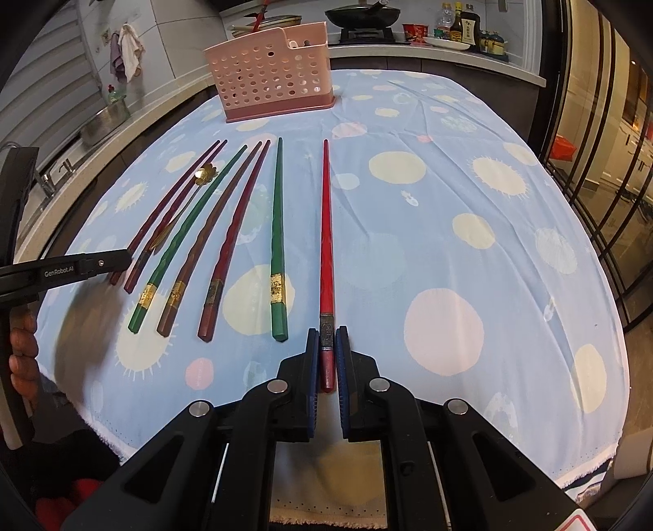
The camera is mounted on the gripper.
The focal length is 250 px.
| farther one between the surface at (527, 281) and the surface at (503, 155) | surface at (503, 155) |
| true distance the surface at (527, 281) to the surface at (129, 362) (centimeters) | 27.5 |
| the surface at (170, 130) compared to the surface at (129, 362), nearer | surface at (129, 362) |
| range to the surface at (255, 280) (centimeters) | 15.4 |
